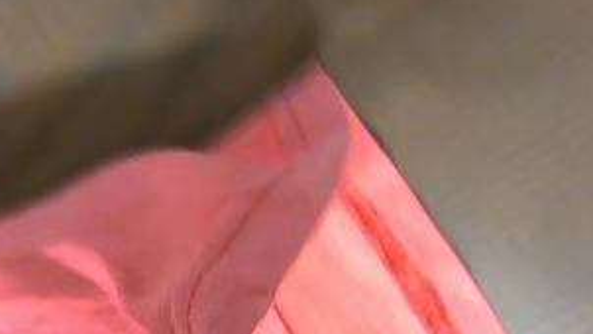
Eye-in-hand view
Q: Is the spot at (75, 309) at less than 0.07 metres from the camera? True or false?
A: False.
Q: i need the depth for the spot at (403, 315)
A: Approx. 0.182 metres.
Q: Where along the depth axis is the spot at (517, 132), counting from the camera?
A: Approx. 0.175 metres.
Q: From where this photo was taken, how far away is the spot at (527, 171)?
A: Approx. 0.176 metres.
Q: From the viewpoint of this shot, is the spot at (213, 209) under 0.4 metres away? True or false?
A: True.
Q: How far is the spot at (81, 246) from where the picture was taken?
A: Approx. 0.169 metres.
